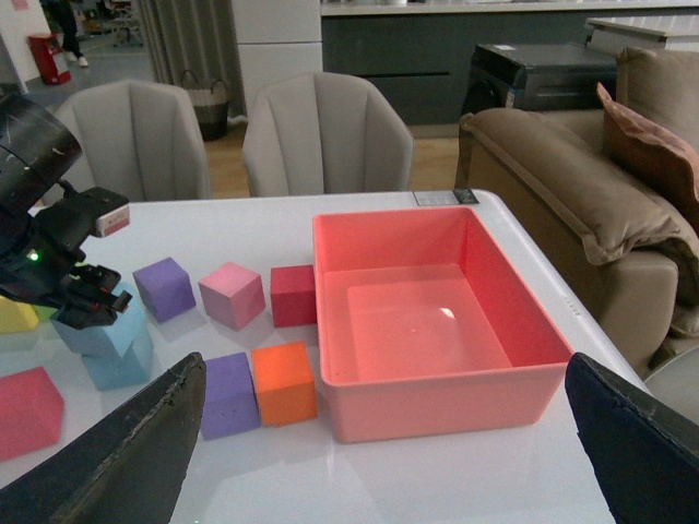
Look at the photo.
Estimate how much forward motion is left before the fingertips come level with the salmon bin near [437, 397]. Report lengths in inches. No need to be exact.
8 inches

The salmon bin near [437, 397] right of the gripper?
yes

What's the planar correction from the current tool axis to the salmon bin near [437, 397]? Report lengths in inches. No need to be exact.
3 inches to the right, 9 inches down

